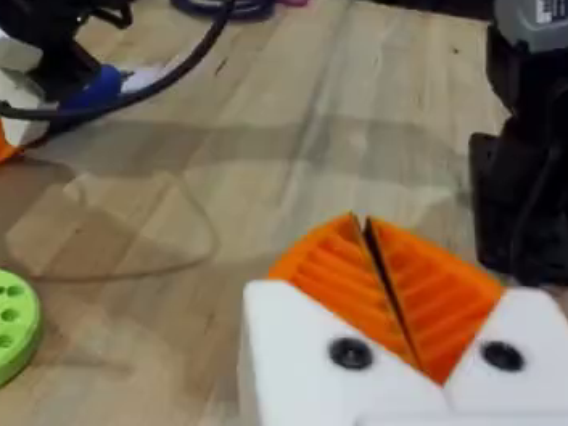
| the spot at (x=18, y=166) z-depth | 46.8cm |
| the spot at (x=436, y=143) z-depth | 58.9cm |
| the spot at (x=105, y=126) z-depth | 53.7cm |
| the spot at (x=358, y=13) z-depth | 87.3cm |
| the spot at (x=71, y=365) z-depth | 32.4cm |
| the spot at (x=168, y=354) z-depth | 34.1cm |
